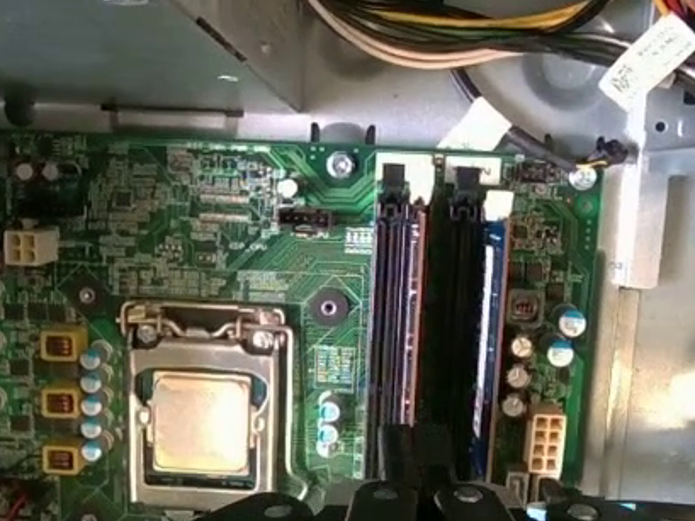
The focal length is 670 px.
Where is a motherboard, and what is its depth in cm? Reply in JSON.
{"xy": [140, 331], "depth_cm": 20.6}
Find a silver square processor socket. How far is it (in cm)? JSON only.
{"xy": [199, 436], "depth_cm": 20.8}
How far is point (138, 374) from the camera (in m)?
0.206
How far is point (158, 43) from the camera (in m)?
0.098
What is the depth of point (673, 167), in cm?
18.2
